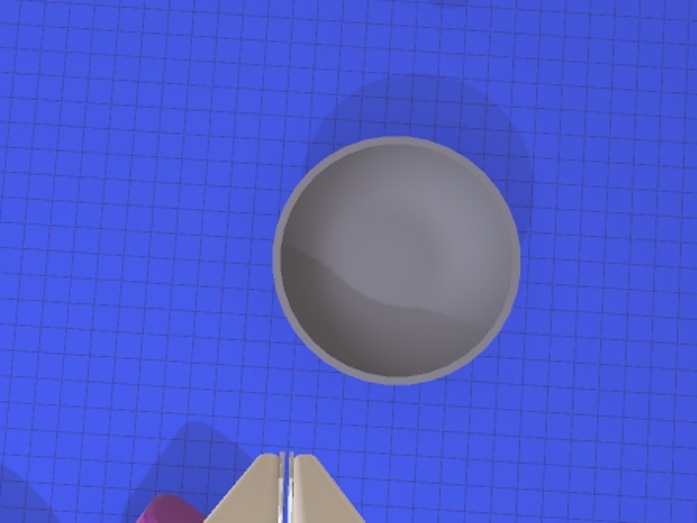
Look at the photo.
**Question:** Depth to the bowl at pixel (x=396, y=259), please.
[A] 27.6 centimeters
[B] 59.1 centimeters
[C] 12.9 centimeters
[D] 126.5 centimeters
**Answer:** A

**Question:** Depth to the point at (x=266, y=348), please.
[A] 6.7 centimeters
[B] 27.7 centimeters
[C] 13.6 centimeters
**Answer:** B

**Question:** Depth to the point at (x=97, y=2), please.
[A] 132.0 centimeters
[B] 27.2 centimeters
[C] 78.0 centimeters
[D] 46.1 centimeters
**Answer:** B

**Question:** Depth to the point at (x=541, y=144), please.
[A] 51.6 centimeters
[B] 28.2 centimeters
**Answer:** B

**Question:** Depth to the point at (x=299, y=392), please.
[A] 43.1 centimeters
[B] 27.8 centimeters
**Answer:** B

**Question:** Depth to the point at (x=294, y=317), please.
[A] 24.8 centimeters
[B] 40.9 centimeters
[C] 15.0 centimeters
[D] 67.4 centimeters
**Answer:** A

